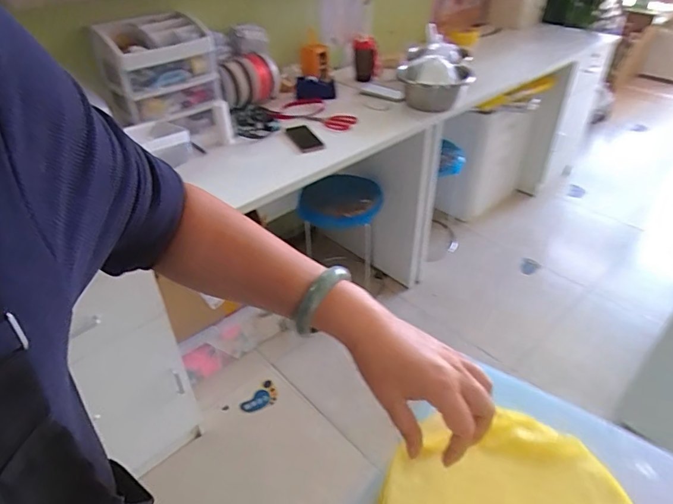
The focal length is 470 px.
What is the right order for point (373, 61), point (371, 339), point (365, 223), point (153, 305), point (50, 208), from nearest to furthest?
1. point (50, 208)
2. point (371, 339)
3. point (153, 305)
4. point (365, 223)
5. point (373, 61)

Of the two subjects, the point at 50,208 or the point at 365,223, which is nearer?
the point at 50,208

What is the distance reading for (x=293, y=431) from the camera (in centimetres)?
153.3

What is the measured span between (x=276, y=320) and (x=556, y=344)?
1166 millimetres

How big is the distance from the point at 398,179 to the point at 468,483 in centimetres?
145.7

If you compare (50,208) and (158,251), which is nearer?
(50,208)

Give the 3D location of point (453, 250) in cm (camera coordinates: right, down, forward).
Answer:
(59.4, -0.8, 237.2)

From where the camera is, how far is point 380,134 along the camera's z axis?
1.470 metres

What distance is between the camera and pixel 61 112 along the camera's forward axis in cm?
23.3

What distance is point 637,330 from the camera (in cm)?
185.0

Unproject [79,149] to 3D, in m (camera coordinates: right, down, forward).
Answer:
(-0.135, -0.054, 0.247)

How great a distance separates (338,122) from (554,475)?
51.12 inches

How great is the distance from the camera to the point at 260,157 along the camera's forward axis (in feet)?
4.734

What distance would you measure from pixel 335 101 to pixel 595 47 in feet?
5.242

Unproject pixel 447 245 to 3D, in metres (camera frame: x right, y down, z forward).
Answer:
(0.565, -0.032, 2.386)

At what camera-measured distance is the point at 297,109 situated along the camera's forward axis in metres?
1.657

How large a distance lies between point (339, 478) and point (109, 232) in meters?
1.289

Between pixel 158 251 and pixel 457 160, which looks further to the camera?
pixel 457 160

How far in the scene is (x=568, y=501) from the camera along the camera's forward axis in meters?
0.398

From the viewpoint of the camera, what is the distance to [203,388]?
1.651 metres

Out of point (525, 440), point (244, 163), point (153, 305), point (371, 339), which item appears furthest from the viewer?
point (244, 163)

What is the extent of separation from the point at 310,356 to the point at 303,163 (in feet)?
2.476

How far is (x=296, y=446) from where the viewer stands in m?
1.493
